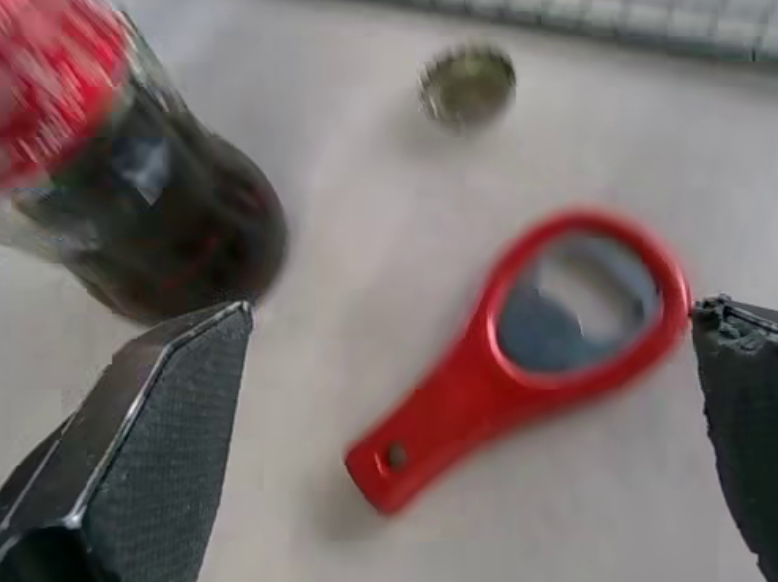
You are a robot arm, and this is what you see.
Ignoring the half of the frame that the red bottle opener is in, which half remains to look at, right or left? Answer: left
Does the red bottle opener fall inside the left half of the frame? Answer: no
